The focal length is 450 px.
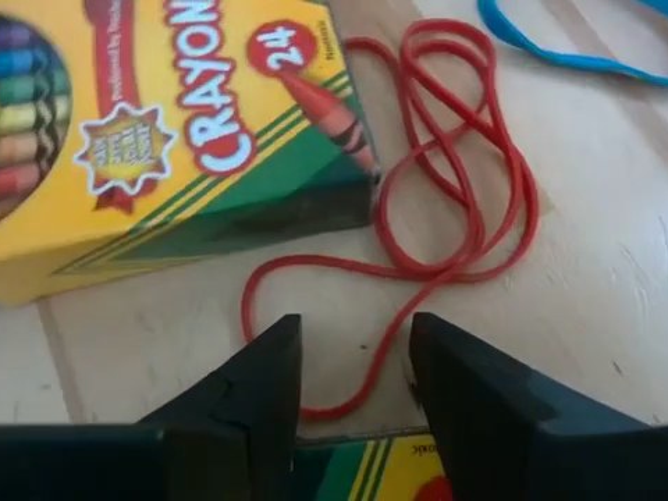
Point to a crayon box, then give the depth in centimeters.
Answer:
[124,132], 9.7 centimeters

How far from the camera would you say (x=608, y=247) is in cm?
12.1

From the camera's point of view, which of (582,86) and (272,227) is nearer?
(272,227)

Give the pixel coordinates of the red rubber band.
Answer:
(447, 195)

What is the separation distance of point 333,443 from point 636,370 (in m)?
0.077

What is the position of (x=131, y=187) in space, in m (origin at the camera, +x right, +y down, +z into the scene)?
(-0.043, -0.013, 0.094)

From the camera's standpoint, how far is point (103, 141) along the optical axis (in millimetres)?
96

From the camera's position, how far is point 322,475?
95 mm

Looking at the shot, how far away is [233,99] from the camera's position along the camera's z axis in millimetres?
100

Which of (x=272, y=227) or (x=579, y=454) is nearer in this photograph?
(x=579, y=454)

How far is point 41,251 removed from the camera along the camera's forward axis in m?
0.090

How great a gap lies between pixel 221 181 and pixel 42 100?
0.152ft

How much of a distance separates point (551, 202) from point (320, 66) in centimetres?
7.2

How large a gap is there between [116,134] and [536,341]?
4.35 inches

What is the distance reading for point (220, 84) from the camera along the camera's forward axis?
10.1 centimetres

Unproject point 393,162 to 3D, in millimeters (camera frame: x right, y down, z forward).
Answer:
(16, -24, 125)

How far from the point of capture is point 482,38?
5.34 inches

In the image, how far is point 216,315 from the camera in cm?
11.4

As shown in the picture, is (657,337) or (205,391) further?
(657,337)
